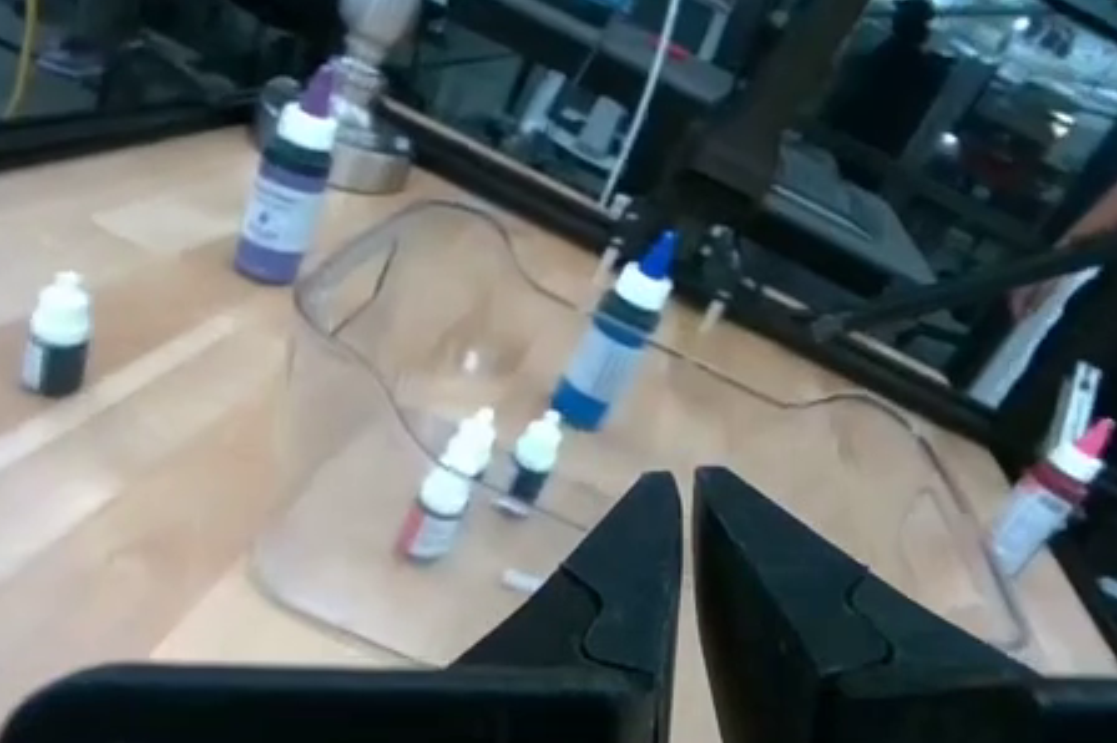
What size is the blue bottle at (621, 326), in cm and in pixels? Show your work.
Actual size: about 12.3 cm
Edges: (571, 427), (668, 233)
Apparent size = sqrt((668 - 571)^2 + (427 - 233)^2) = 217 px
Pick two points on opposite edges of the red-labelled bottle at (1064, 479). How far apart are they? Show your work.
Actual size: about 11.0 cm
Edges: (993, 551), (1113, 431)
Apparent size = sqrt((1113 - 993)^2 + (551 - 431)^2) = 170 px
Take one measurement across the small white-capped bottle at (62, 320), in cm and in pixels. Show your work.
Actual size: about 4.9 cm
Edges: (48, 394), (71, 274)
Apparent size = sqrt((71 - 48)^2 + (394 - 274)^2) = 122 px
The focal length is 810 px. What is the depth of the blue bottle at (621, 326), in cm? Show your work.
Depth = focal length * actual size / apparent size = 810 * 12.3 / 217 = 45.9 cm
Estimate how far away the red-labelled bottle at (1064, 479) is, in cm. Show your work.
Depth = focal length * actual size / apparent size = 810 * 11.0 / 170 = 52.4 cm
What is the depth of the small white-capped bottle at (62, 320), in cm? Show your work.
Depth = focal length * actual size / apparent size = 810 * 4.9 / 122 = 32.5 cm
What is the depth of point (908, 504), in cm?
58.0
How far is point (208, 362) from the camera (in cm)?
37.2
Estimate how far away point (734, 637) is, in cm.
7.3
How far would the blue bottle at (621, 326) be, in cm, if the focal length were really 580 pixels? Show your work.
Depth = focal length * actual size / apparent size = 580 * 12.3 / 217 = 32.9 cm
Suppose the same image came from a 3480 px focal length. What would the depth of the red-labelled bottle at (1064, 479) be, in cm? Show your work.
Depth = focal length * actual size / apparent size = 3480 * 11.0 / 170 = 225.2 cm
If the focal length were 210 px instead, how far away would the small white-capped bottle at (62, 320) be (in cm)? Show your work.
Depth = focal length * actual size / apparent size = 210 * 4.9 / 122 = 8.4 cm
